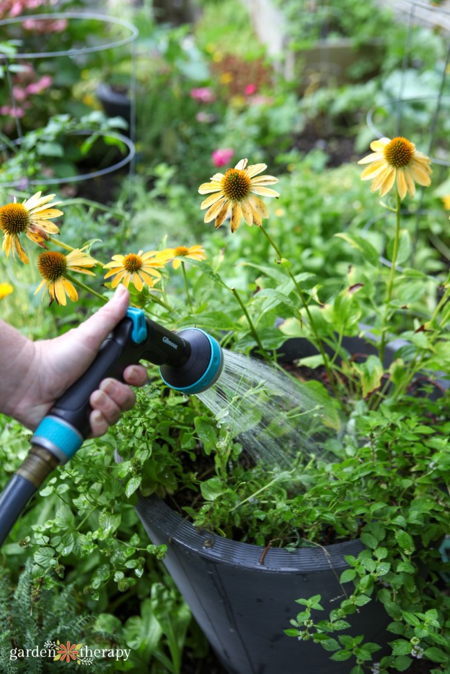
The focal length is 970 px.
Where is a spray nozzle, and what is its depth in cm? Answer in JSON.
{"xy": [113, 358], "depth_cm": 95.9}
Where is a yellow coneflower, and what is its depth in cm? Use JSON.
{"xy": [237, 195], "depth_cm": 104.5}
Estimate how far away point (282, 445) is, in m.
1.227
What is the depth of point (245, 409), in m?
1.120
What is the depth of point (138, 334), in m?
0.964
